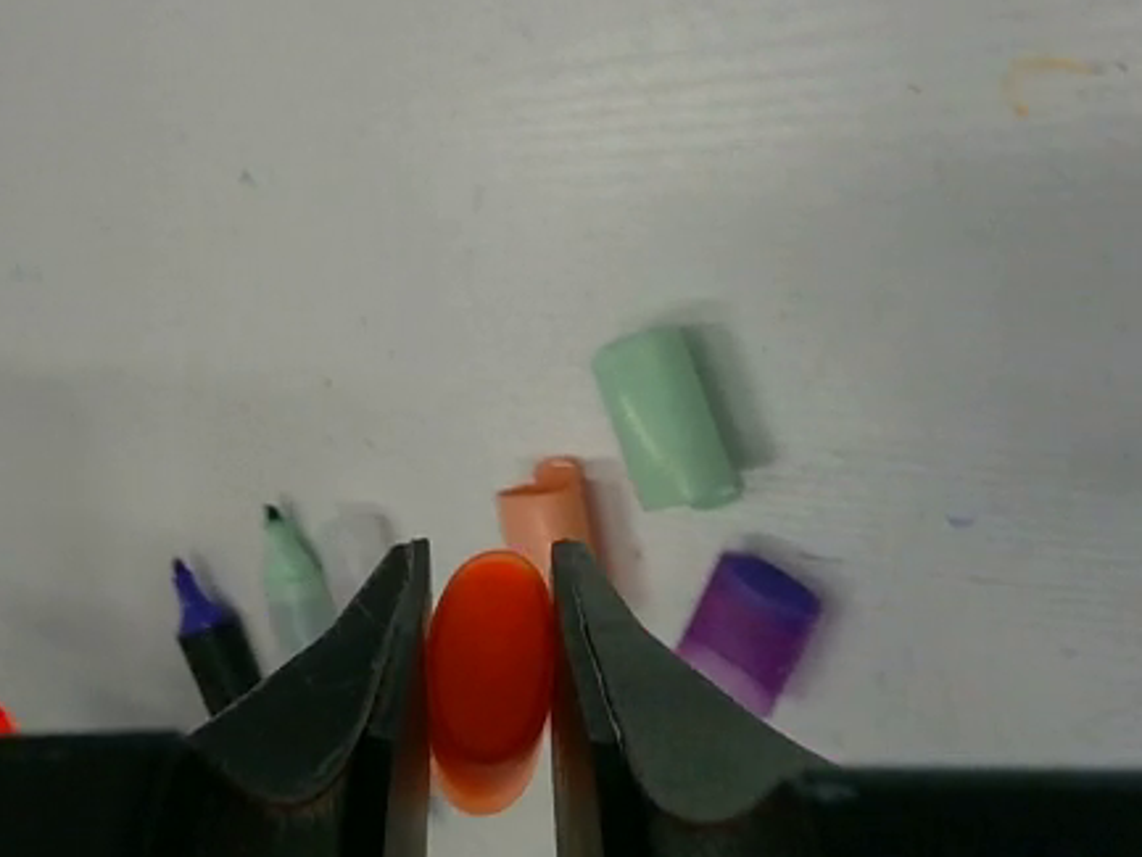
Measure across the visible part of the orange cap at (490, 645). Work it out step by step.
Physical span ≈ 3.2 cm
Edges: (490, 552), (490, 813)
Span in pixels = 813 − 552 = 261 px
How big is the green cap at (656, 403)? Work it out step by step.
Physical span ≈ 4.1 cm
Edges: (630, 335), (696, 507)
Span in pixels = √((696 − 630)² + (507 − 335)²) = 184 px
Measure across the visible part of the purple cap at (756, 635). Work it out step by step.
Physical span ≈ 2.4 cm
Edges: (698, 606), (797, 656)
Span in pixels = √((797 − 698)² + (656 − 606)²) = 111 px
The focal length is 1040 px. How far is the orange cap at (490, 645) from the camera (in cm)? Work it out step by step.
Distance from the camera = focal length × physical span / span in pixels = 1040 × 3.2 / 261 = 12.8 cm
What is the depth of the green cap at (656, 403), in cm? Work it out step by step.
Distance from the camera = focal length × physical span / span in pixels = 1040 × 4.1 / 184 = 23.2 cm
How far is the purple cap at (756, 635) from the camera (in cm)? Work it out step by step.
Distance from the camera = focal length × physical span / span in pixels = 1040 × 2.4 / 111 = 22.5 cm
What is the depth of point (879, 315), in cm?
21.4
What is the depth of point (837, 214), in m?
0.216
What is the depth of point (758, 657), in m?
0.233
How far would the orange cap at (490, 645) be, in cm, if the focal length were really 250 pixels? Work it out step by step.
Distance from the camera = focal length × physical span / span in pixels = 250 × 3.2 / 261 = 3.1 cm
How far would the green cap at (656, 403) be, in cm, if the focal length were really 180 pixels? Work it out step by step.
Distance from the camera = focal length × physical span / span in pixels = 180 × 4.1 / 184 = 4.0 cm
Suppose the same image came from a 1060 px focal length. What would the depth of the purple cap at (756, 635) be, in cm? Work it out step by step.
Distance from the camera = focal length × physical span / span in pixels = 1060 × 2.4 / 111 = 22.9 cm
